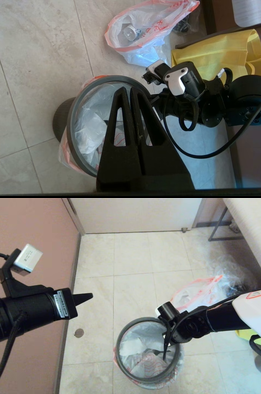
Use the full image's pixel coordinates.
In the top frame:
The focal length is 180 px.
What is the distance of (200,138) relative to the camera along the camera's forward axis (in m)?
1.084

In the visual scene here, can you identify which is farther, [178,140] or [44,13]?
[178,140]

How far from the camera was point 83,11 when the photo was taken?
71.4 centimetres

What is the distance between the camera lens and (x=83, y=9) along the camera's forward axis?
0.715m

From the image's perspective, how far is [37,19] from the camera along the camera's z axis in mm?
612

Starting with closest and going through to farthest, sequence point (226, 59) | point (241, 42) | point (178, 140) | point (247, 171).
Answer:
point (241, 42)
point (226, 59)
point (178, 140)
point (247, 171)

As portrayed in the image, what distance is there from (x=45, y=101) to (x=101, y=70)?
258mm

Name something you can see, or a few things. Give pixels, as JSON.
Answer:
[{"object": "bin", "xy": [60, 123]}]

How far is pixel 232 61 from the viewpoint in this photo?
2.484ft

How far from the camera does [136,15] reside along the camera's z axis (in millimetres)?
726

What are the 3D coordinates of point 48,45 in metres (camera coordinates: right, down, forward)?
(-0.306, -0.194, 0.627)

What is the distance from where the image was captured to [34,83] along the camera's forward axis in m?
0.593

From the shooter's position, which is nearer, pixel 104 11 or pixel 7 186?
pixel 7 186

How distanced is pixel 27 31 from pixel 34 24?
1.54 inches

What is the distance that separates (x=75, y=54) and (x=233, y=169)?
50.72 inches

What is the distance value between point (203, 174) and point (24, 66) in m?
1.122

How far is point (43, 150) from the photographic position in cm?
59.9

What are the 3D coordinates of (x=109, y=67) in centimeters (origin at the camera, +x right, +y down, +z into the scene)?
(-9.1, -13.1, 76.3)
